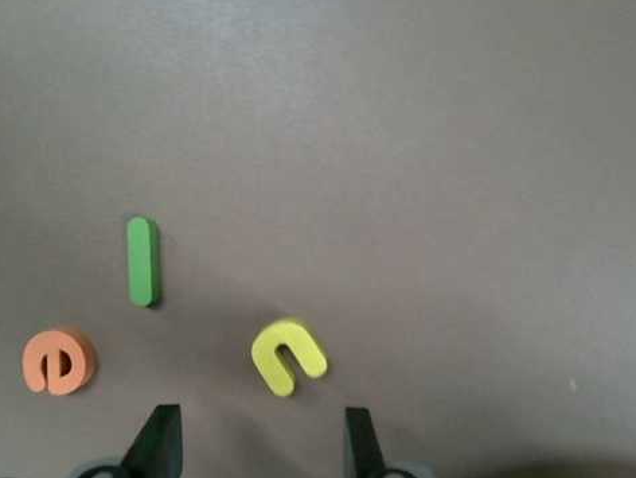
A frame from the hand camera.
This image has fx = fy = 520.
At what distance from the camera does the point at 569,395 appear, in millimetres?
192
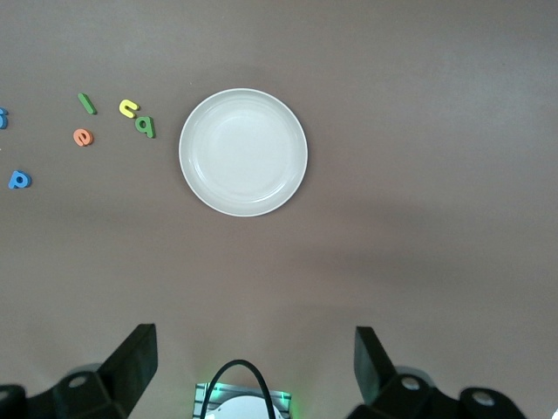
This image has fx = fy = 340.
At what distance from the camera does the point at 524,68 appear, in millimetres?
518
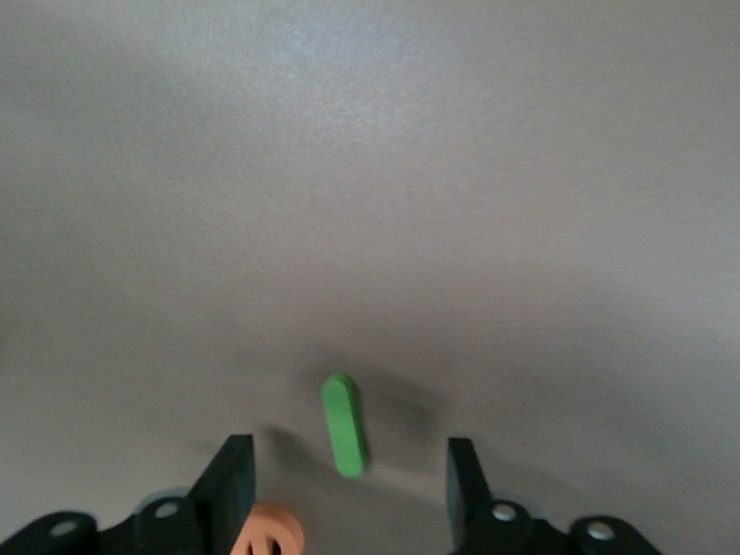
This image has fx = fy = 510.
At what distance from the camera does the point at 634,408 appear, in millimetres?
157
